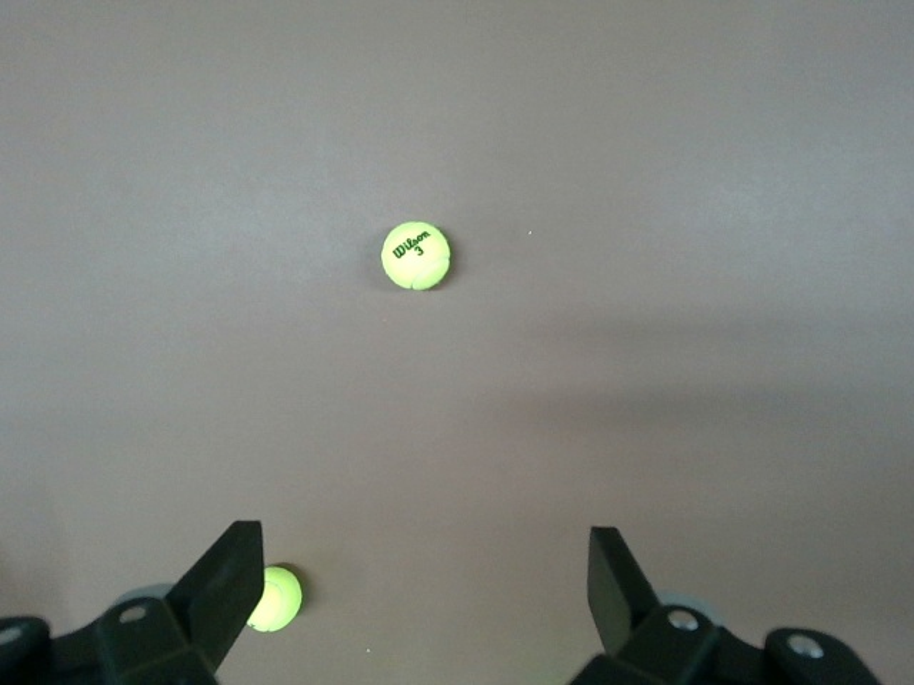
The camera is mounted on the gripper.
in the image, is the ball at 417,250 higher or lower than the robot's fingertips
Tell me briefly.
The ball at 417,250 is higher in the image.
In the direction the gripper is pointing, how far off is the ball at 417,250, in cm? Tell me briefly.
Looks like 38.6cm.
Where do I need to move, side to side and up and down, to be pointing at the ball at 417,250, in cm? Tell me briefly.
You'd go 3.3cm left and 12.4cm up.
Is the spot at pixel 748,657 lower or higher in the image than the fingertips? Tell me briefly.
The spot at pixel 748,657 is lower in the image.
